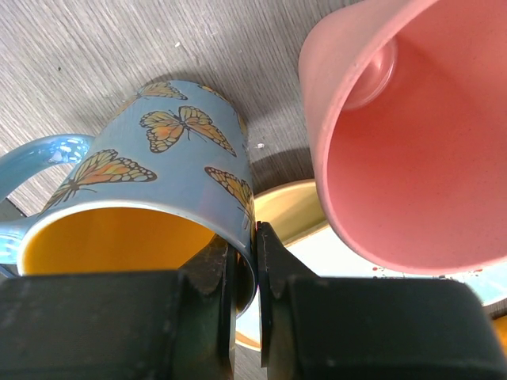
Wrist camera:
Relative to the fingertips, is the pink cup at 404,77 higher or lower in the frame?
higher

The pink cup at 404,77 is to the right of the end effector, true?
yes

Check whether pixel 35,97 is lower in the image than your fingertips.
no

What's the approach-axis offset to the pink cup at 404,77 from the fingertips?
3.4 inches

